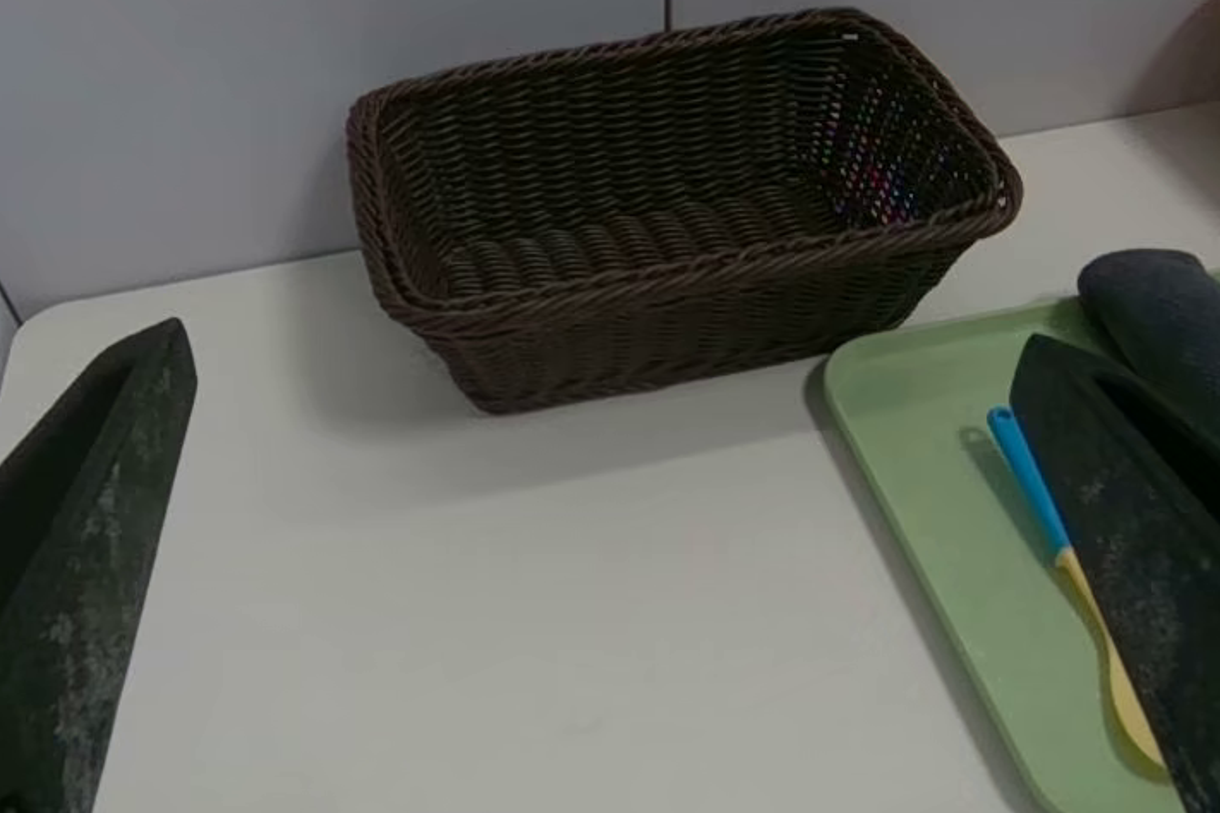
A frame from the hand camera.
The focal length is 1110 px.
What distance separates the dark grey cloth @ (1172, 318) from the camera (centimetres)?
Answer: 50.0
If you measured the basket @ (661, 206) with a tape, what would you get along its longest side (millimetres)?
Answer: 296
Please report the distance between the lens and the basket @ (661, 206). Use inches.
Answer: 25.7
